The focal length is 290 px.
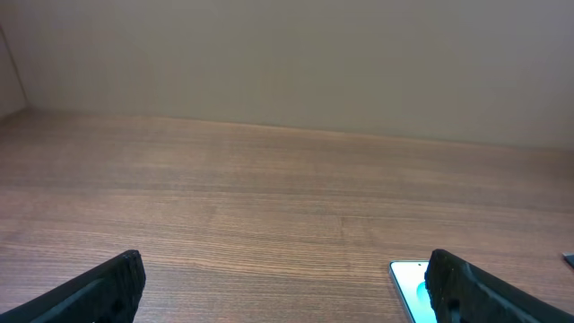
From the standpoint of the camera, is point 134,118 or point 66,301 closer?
point 66,301

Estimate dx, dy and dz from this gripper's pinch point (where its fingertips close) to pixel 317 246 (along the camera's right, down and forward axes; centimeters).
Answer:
(3.5, 6.4, 24.3)

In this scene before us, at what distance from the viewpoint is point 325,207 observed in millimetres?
401

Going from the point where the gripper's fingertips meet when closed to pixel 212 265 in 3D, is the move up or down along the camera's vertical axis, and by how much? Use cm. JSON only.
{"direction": "down", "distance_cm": 7.4}

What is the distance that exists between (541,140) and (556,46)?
0.202 metres

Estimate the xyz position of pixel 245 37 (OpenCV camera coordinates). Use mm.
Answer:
(-79, -233, 541)

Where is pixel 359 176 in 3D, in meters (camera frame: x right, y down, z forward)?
(0.118, 0.023, 0.479)

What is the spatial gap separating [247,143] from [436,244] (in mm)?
351

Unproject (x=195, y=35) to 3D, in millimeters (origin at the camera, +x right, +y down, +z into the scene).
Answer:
(-171, -236, 540)

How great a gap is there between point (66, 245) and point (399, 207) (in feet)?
1.348

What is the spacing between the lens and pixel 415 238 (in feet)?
1.189

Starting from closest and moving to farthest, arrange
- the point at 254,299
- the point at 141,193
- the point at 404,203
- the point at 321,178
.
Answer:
the point at 254,299, the point at 141,193, the point at 404,203, the point at 321,178

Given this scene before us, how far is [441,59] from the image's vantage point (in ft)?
1.821

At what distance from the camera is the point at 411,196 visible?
0.440 meters

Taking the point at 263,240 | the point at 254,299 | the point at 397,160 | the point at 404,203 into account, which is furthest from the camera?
the point at 397,160

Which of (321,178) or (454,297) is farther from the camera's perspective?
(321,178)

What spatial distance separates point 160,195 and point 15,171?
0.717 feet

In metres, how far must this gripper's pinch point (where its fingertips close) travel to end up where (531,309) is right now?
0.063

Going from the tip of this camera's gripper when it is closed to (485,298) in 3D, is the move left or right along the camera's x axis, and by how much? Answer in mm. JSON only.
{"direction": "right", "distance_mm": 48}

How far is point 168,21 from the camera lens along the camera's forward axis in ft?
1.733

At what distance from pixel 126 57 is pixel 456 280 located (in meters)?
0.646

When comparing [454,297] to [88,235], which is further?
[88,235]

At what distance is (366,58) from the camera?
1.829 ft

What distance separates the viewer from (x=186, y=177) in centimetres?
43.6

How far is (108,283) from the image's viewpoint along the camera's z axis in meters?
0.077

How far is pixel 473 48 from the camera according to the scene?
54.3 centimetres

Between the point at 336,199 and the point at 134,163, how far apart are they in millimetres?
319
